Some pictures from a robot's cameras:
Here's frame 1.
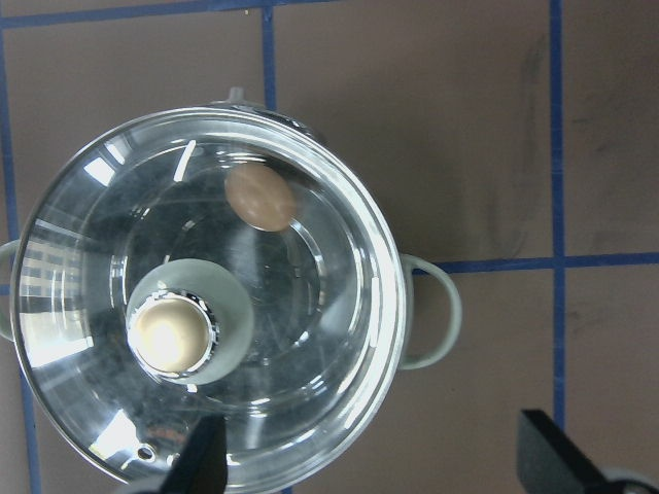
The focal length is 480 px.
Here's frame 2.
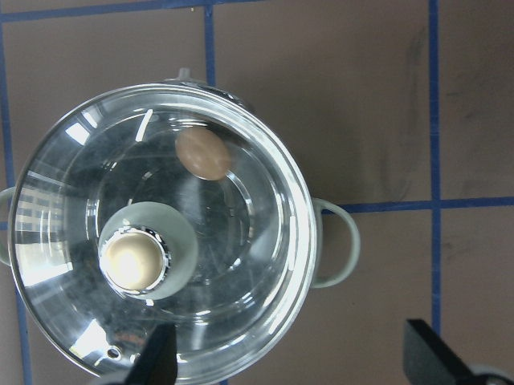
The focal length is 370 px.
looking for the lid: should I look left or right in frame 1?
left

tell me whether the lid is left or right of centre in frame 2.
left

